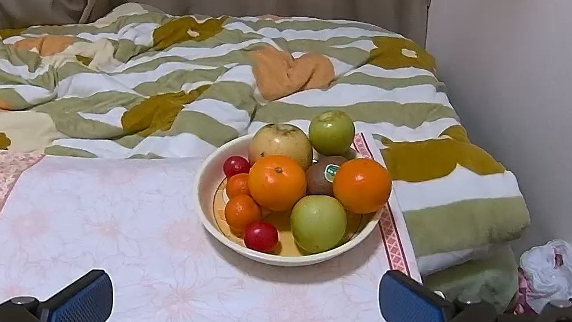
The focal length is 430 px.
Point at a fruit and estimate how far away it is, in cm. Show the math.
Location: (278, 182)
Edge pixels: (256, 201), (297, 161)
Span in pixels = √((297 - 256)² + (201 - 161)²) = 57 px
Real span ≈ 5.6 cm
Depth = focal length · real span / span in pixels = 430 · 5.6 / 57 = 42.2 cm
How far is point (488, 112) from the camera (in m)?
0.99
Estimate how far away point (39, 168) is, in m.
0.53
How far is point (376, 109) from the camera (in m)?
0.91
